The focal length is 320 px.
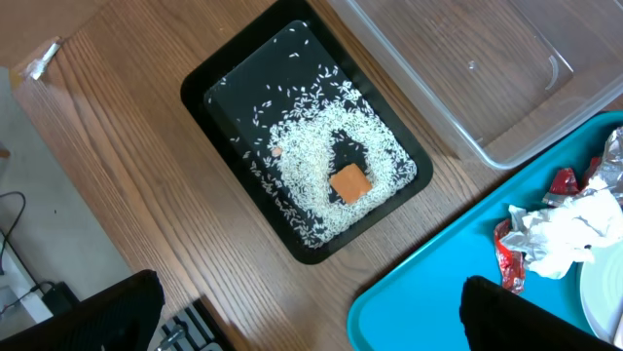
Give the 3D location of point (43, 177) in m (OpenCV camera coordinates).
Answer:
(-1.096, 0.006, 1.273)

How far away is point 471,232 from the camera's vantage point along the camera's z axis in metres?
0.37

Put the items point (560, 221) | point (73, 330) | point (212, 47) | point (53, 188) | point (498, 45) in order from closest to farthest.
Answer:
point (73, 330)
point (560, 221)
point (498, 45)
point (212, 47)
point (53, 188)

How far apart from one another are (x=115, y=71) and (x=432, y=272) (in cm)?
49.0

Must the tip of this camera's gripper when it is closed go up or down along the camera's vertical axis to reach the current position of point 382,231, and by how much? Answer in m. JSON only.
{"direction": "down", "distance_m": 0.033}

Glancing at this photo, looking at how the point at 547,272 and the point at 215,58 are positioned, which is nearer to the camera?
the point at 547,272

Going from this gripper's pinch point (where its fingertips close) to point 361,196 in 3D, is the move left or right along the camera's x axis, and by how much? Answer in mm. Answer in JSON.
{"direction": "right", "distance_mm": 60}

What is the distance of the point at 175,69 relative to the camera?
16.46 inches

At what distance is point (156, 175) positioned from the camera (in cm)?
42.3

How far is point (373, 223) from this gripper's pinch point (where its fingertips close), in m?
0.30

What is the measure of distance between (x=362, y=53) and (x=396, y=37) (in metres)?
0.04

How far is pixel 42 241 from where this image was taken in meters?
1.28

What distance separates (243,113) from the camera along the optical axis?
402 mm

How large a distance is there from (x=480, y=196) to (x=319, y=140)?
7.92 inches

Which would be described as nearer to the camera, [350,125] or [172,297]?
[350,125]

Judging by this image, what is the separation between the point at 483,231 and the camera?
368mm

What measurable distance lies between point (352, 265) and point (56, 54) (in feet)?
1.64

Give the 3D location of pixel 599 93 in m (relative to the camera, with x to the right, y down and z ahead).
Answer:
(0.252, -0.073, 0.275)

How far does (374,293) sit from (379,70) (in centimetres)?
27.0

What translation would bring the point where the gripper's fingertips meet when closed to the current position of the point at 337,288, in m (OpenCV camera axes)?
(0.032, 0.105, 0.298)

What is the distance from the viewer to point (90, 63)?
43.5 centimetres

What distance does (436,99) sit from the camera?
0.940 feet

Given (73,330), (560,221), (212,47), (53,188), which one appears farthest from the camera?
(53,188)

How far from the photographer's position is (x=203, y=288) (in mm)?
415

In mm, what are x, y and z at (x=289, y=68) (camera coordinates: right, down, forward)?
(-29, -134, 395)

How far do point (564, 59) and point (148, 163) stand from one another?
1.726ft

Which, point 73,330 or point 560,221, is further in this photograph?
point 560,221
